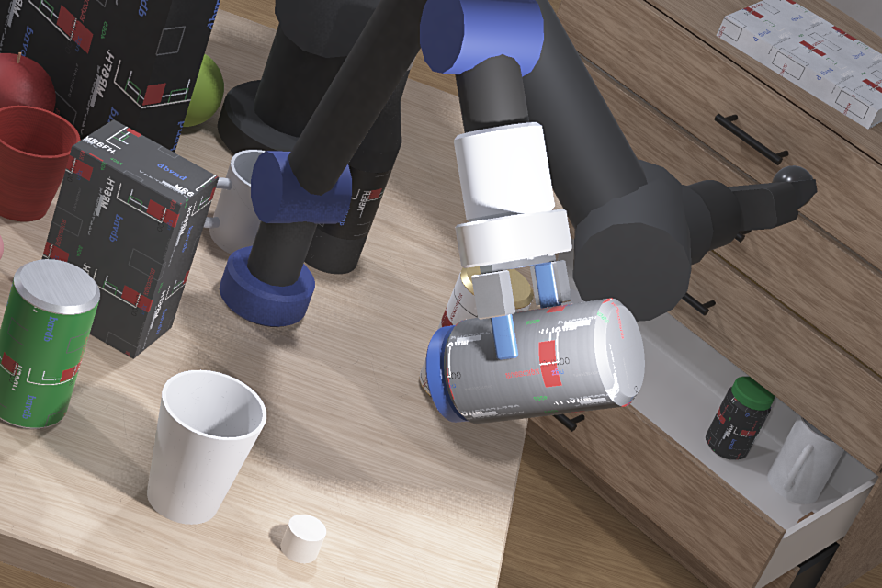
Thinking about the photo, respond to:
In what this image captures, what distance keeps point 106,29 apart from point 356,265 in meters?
0.315

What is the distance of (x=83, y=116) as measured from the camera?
6.458 feet

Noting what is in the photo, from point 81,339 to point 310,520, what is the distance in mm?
223

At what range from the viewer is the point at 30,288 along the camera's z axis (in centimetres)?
158.1

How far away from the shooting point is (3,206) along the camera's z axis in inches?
72.85

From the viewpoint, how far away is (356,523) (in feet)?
5.504

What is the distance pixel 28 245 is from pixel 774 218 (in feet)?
2.226

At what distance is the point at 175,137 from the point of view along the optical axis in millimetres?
1961

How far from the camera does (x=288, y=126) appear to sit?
2.056 metres

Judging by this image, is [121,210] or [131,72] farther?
[131,72]

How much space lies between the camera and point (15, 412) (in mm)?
1627

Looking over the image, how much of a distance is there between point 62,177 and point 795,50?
4.010 ft

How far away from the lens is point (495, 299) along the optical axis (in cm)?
146.0

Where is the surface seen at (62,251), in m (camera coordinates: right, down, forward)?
(-0.311, -0.035, 1.737)

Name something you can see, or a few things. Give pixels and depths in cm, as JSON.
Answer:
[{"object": "cup", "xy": [32, 160], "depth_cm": 181.2}]

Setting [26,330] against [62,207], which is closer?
[26,330]

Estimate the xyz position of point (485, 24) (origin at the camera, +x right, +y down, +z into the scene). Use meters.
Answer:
(0.031, -0.188, 1.475)

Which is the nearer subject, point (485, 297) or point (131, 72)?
point (485, 297)
